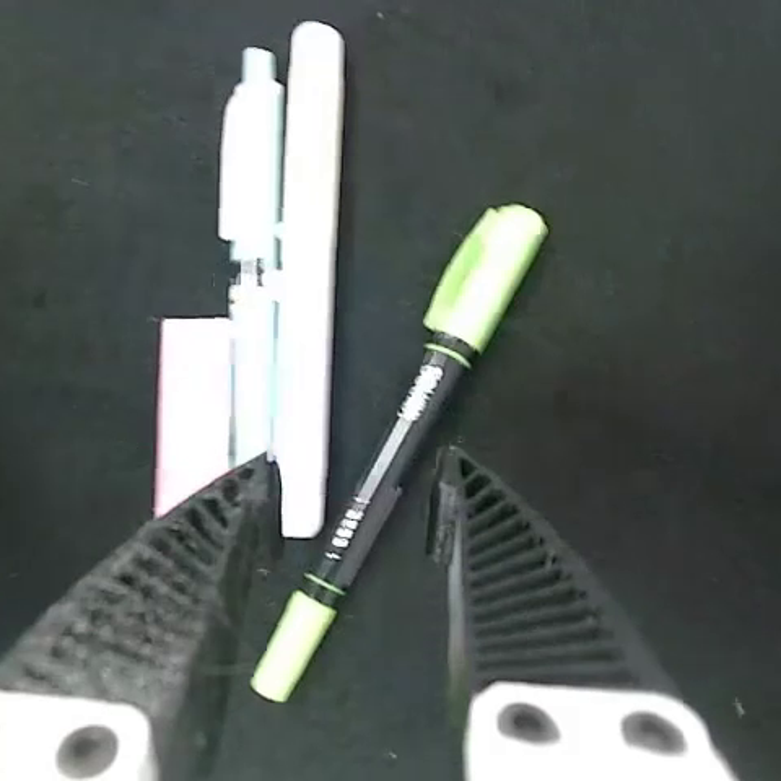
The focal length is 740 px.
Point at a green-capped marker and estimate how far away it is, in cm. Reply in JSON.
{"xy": [492, 261], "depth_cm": 19.1}
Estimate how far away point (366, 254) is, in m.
0.20
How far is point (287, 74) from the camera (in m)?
0.21
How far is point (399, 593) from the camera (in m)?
0.19
